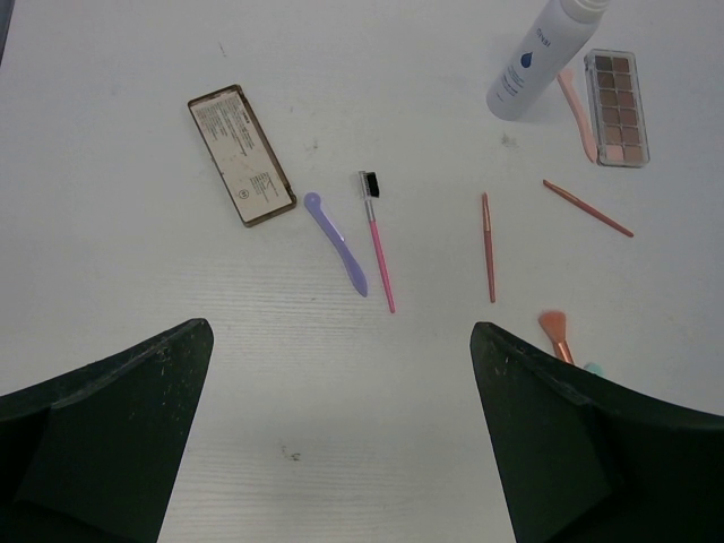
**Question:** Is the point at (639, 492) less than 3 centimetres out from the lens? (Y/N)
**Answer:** N.

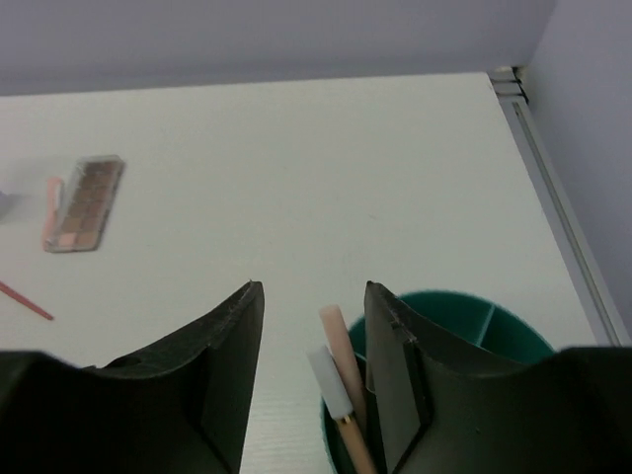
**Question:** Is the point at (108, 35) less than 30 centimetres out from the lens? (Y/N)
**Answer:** N.

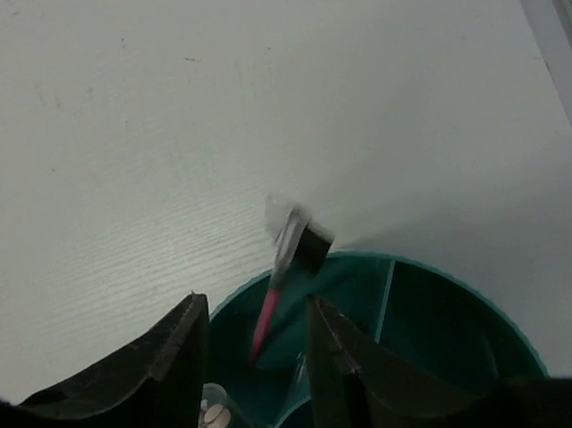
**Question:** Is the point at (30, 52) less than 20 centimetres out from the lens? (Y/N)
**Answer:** N.

